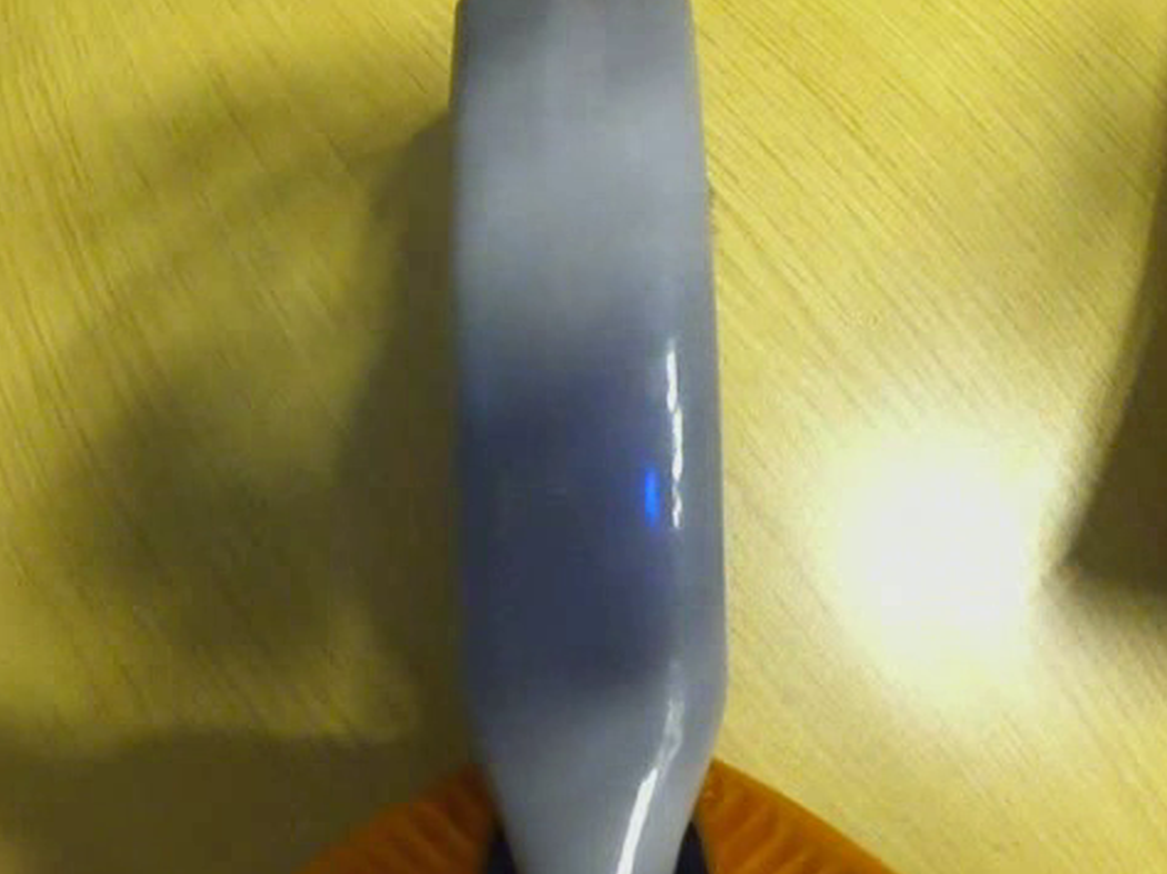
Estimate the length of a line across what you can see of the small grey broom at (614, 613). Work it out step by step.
Actual size ≈ 3.3 cm
Opposite edges: (462, 616), (725, 611)
Apparent size = √((725 − 462)² + (616 − 611)²) = 263 px
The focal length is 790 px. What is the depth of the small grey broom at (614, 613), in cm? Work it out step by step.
Distance = focal length × actual size ÷ apparent size = 790 × 3.3 ÷ 263 = 9.9 cm
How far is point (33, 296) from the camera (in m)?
0.140
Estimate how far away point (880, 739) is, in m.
0.134
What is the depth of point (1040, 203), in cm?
14.8
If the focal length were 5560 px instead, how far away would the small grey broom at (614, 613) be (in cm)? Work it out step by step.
Distance = focal length × actual size ÷ apparent size = 5560 × 3.3 ÷ 263 = 69.8 cm
